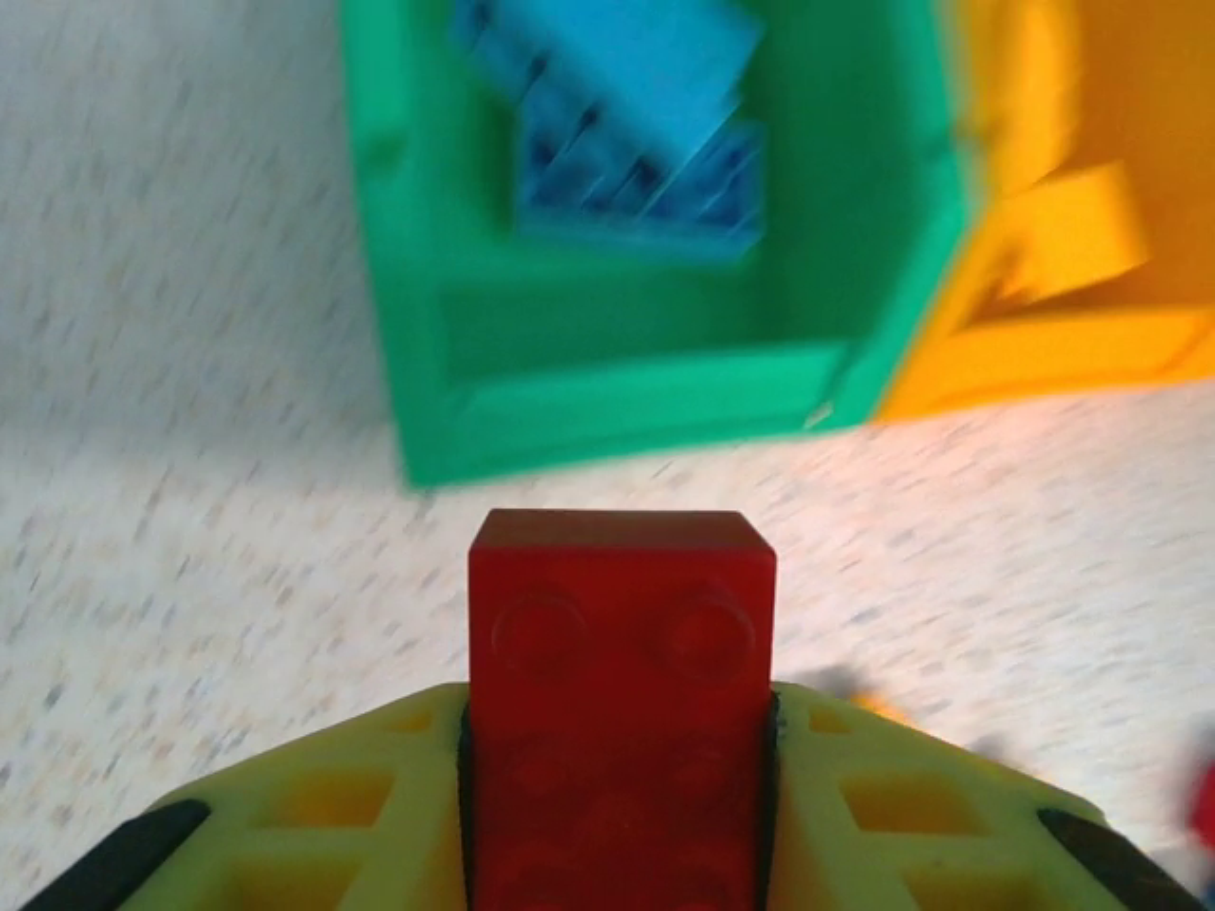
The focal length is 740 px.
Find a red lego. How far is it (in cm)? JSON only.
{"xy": [621, 625], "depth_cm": 7.5}
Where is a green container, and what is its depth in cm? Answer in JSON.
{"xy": [538, 352], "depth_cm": 20.2}
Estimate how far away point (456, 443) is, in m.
0.161
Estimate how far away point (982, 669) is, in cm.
23.6
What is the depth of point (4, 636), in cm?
16.8
